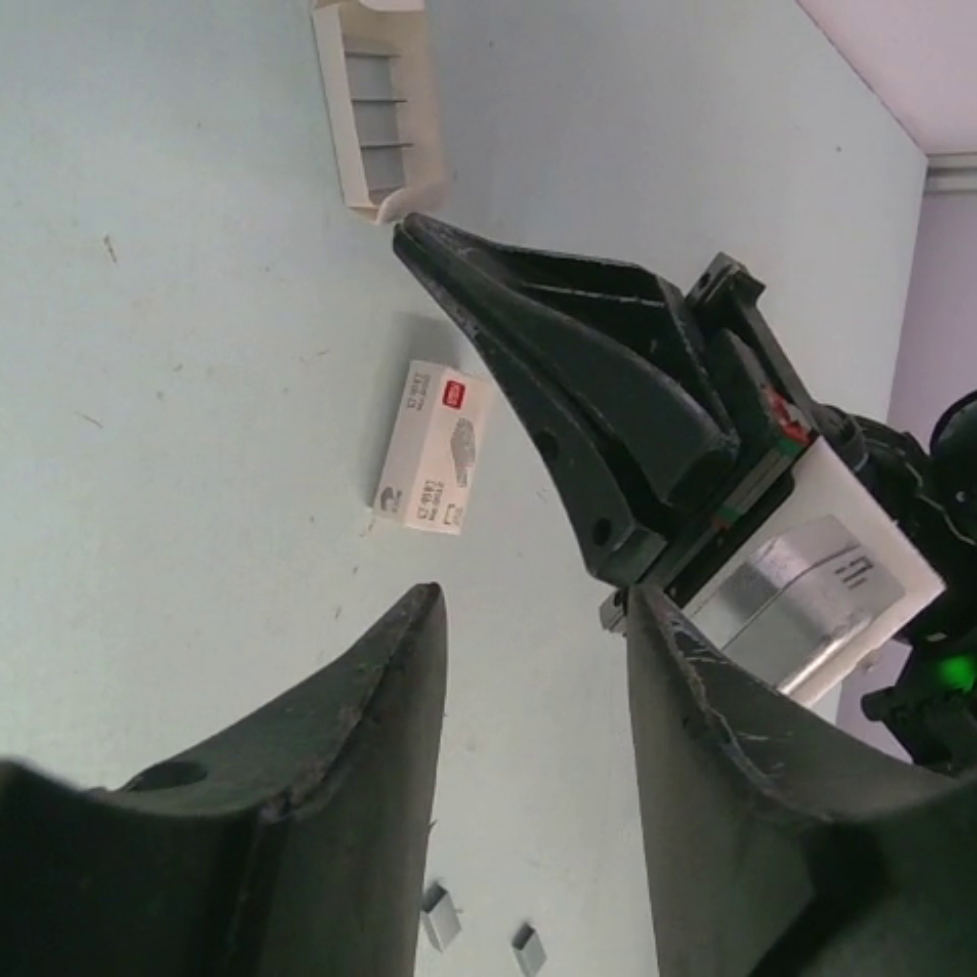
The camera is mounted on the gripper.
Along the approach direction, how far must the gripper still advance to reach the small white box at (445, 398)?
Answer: 0.127 meters
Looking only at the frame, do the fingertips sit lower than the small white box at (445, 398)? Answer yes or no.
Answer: yes
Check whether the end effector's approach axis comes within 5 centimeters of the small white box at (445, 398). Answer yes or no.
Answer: no
